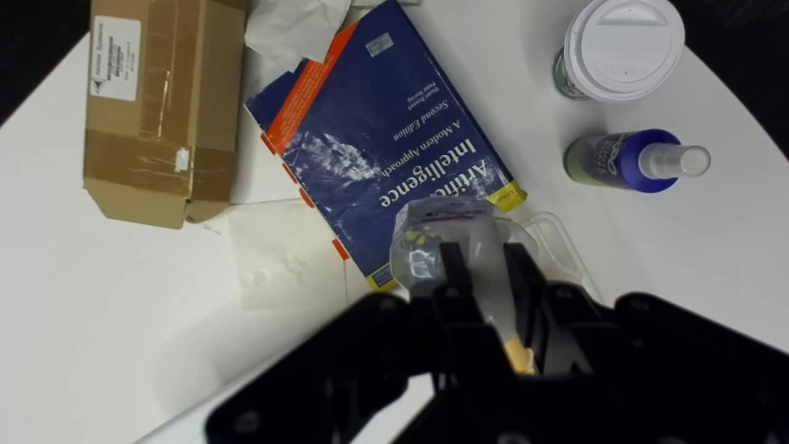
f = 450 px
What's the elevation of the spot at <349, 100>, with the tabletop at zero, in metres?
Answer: 0.044 m
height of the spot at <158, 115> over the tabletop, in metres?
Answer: 0.058 m
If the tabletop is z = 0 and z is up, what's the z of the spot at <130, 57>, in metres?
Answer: 0.053 m
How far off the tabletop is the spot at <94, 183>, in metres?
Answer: 0.052 m
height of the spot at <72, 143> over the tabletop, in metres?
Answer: 0.000 m
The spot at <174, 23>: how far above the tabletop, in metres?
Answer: 0.058 m
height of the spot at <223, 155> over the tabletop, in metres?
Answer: 0.038 m
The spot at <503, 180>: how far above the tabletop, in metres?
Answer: 0.049 m
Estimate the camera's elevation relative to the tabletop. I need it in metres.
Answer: 0.505 m
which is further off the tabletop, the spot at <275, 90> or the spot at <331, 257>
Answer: the spot at <275, 90>
